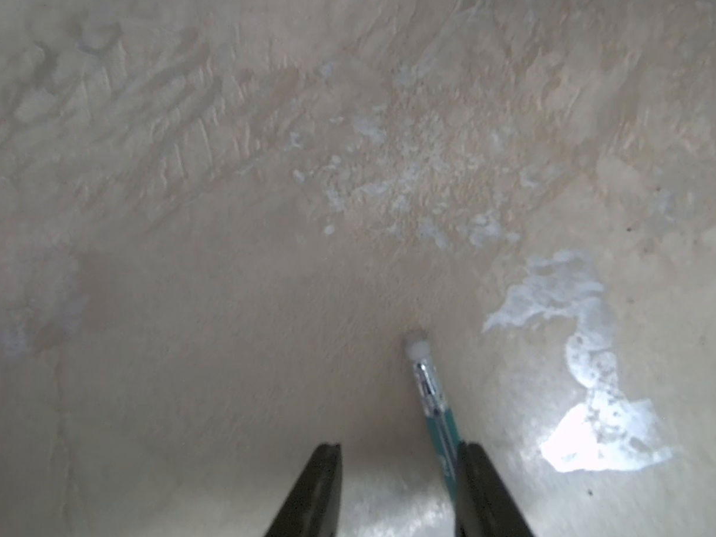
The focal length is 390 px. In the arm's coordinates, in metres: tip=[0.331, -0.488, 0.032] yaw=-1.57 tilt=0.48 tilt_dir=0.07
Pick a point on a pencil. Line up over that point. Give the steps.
Pencil: pixel (432, 392)
Spot straight below the gripper: (407, 456)
Offset right in the image: about 0.006 m
Offset up in the image: about 0.015 m
Image right, in the arm's axes = (cos(yaw), sin(yaw)) = (cos(-1.57), sin(-1.57)) = (0.001, -1.000)
Image up, in the arm's axes = (-sin(yaw), cos(yaw)) = (1.000, 0.001)
Move = offset right * image right + offset up * image up = 0.006 * (0.001, -1.000) + 0.015 * (1.000, 0.001) = (0.015, -0.006) m
Goal = tip + move = (0.331, -0.488) + (0.015, -0.006) = (0.346, -0.494) m
Distance to move = sqrt(0.015^2 + (-0.006)^2) = 0.016 m
Lined up before moving (within 0.02 m)? 0.016 < 0.02, so yes
